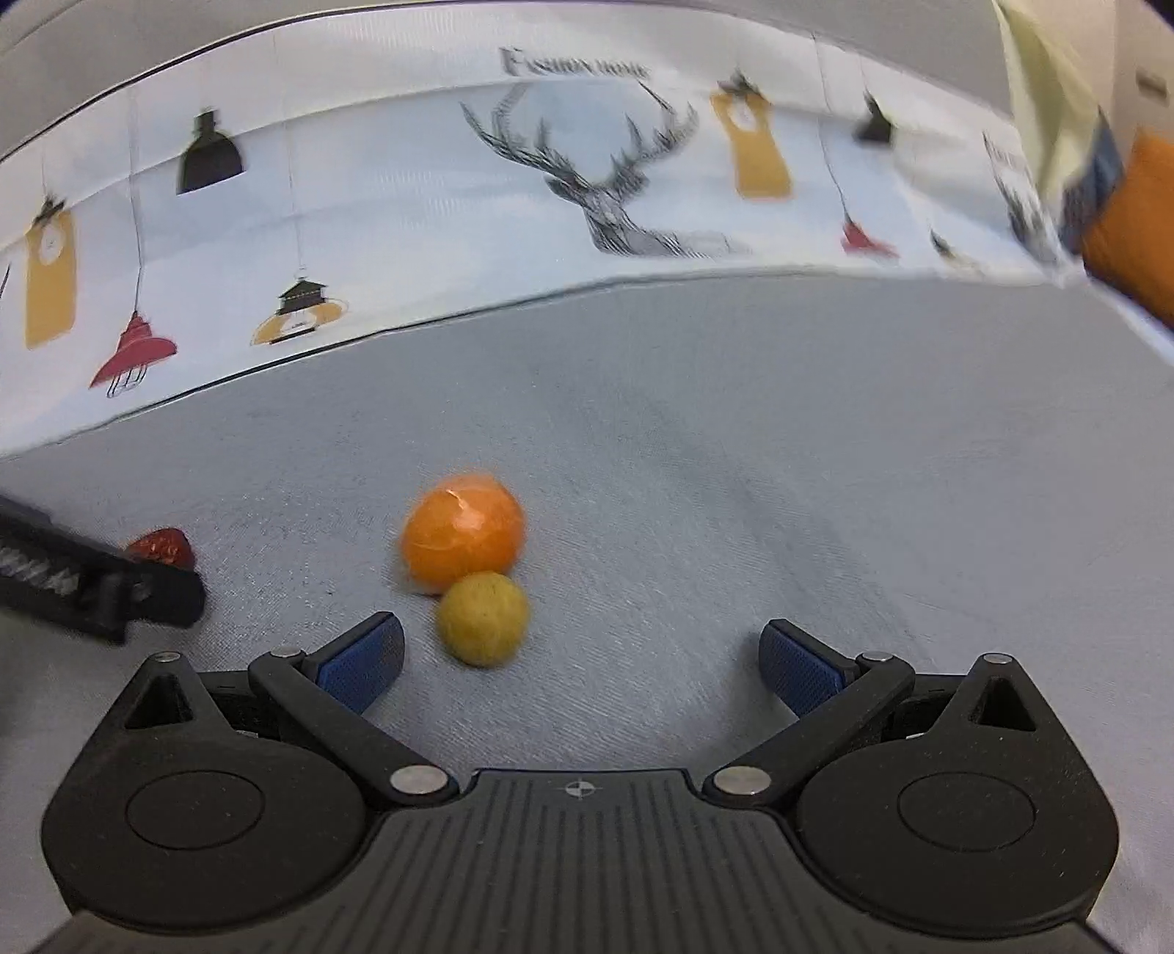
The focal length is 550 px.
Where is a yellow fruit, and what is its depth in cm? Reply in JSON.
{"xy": [483, 614], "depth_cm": 13.7}
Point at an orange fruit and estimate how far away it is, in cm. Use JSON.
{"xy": [467, 528], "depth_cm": 15.5}
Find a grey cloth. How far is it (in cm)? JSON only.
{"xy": [931, 472], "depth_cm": 19.6}
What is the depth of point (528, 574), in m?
0.164
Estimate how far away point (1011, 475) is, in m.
0.195
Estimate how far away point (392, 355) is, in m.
0.270
